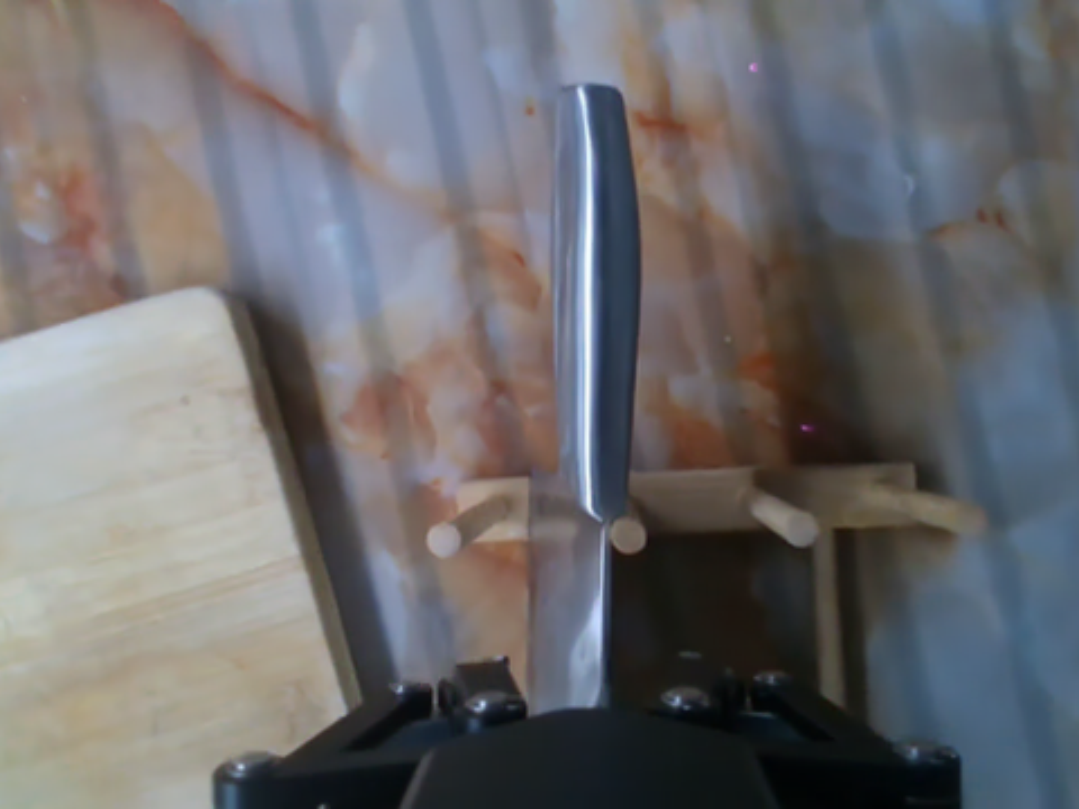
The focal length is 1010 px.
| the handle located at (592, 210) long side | 5 in |
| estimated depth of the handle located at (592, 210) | 10 in |
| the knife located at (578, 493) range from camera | 11 in |
